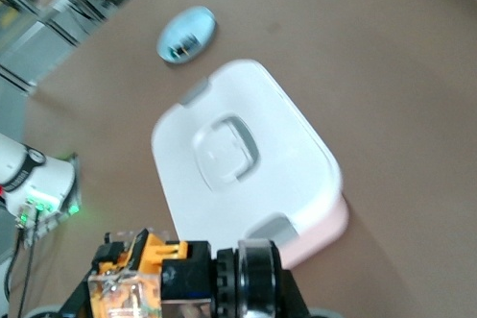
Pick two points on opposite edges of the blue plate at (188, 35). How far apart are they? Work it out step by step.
Actual size ≈ 18.4 cm
Edge pixels: (163, 59), (211, 11)
Apparent size = √((211 − 163)² + (59 − 11)²) = 68 px
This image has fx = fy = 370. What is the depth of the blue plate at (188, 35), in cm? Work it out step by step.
Distance from the camera = focal length × actual size ÷ apparent size = 370 × 18.4 ÷ 68 = 100.1 cm
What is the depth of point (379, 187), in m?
0.563
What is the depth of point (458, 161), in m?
0.521
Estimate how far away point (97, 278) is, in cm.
12.7
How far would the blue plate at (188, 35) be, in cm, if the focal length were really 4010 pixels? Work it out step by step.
Distance from the camera = focal length × actual size ÷ apparent size = 4010 × 18.4 ÷ 68 = 1085.1 cm
